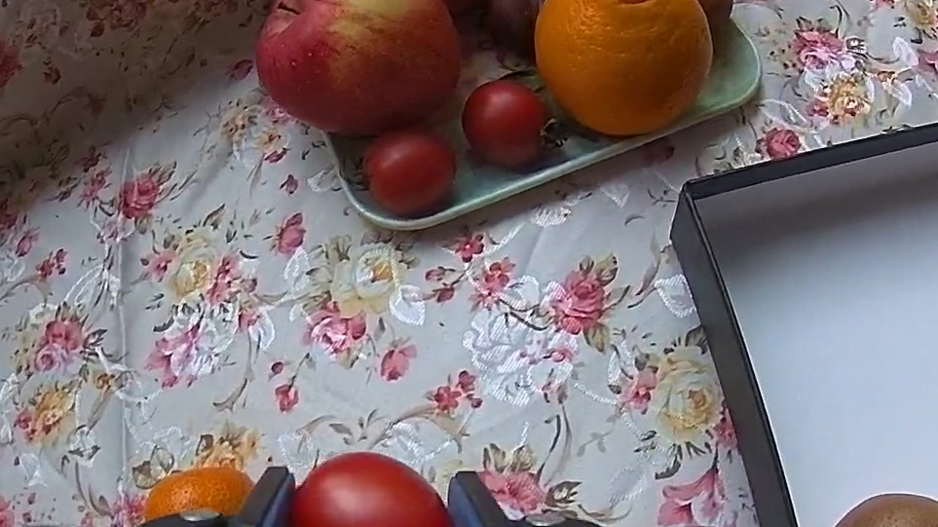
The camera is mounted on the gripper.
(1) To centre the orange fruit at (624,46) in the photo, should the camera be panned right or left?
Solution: Right.
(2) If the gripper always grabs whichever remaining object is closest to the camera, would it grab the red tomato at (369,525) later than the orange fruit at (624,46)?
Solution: No.
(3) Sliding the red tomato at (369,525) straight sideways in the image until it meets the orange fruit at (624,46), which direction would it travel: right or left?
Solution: Right.
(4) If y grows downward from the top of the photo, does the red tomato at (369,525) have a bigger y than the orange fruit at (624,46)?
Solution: Yes.
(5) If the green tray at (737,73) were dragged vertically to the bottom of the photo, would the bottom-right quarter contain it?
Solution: Yes.
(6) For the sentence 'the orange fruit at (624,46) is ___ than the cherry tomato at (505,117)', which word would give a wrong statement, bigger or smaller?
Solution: Smaller.
